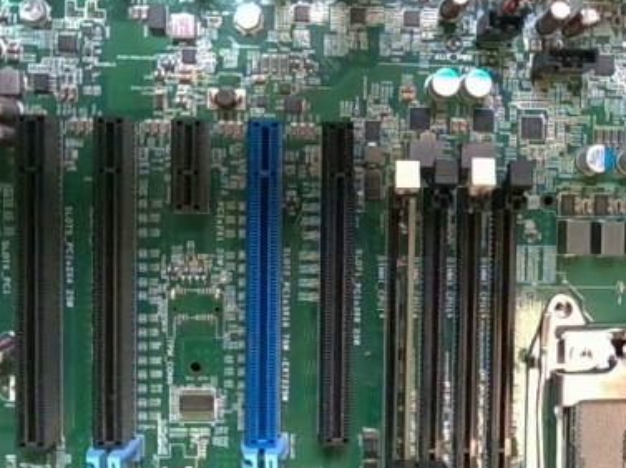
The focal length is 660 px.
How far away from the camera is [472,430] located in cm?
19.0

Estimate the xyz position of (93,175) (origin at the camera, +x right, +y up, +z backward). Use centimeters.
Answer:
(-5.9, 1.6, -18.1)

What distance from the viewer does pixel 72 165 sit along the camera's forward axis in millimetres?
190

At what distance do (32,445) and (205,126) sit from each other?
9.8 centimetres

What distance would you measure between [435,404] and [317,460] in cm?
3.8

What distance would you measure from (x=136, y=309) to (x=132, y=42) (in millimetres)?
76

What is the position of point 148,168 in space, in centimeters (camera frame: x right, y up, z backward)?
(-4.6, 1.9, -19.1)

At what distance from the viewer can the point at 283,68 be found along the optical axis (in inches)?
7.48

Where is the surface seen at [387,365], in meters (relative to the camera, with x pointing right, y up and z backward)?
(0.022, -0.039, -0.190)

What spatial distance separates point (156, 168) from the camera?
19.1 centimetres

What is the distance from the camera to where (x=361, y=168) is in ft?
0.625

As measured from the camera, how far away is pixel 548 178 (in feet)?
0.626

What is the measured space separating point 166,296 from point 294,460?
61mm

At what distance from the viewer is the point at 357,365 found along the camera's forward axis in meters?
0.192

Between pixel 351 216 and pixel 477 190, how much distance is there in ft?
0.119

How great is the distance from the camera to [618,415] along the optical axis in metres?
0.189

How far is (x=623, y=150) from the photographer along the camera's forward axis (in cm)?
19.0
